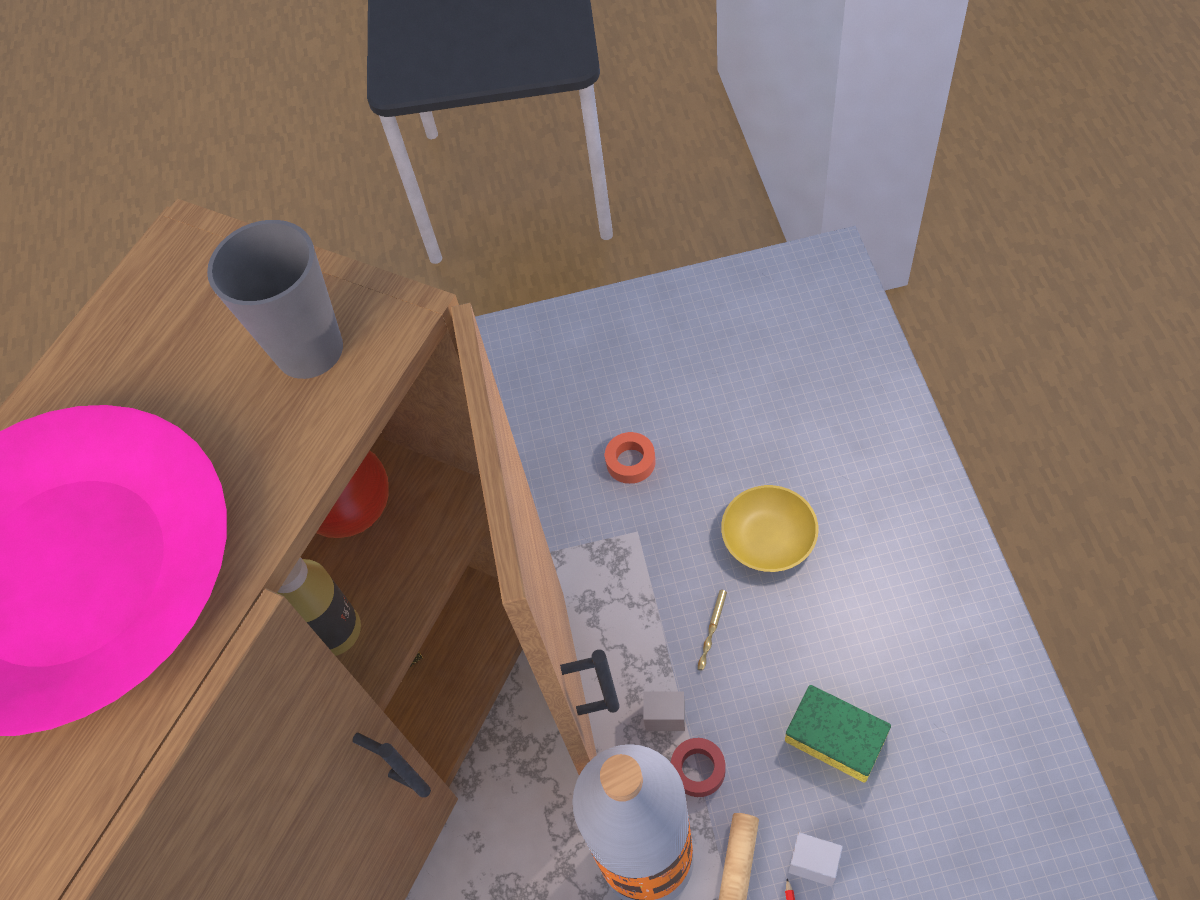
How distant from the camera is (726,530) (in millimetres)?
1233

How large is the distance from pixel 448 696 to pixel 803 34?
1.347 m

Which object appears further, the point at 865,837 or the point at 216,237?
the point at 865,837

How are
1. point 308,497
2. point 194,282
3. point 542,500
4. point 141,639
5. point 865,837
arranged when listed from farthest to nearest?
point 542,500 > point 865,837 > point 194,282 > point 308,497 > point 141,639

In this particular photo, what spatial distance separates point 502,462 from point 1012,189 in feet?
6.750

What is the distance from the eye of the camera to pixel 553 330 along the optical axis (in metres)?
1.412

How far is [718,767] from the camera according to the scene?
1108 millimetres

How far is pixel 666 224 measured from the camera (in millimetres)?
2521

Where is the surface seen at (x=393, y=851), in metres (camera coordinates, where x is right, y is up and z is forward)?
(-0.183, -0.355, 1.016)

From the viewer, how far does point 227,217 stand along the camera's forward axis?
0.848 m

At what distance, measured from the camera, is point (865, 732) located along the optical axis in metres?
1.100

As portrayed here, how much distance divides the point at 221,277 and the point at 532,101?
2.169 metres

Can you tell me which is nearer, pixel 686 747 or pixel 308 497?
pixel 308 497

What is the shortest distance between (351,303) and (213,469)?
15.6 centimetres

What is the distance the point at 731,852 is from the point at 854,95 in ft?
4.234

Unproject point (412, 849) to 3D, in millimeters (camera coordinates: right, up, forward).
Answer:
(-173, -369, 1061)

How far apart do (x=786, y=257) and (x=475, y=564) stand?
1.819 feet

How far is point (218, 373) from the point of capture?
0.777 meters

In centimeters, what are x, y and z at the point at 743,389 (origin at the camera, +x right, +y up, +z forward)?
(16.8, 7.1, 134.3)

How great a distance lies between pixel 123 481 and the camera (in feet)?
2.412

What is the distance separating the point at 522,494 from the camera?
2.911 feet

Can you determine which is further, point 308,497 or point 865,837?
point 865,837

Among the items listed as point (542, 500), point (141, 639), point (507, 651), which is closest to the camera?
point (141, 639)
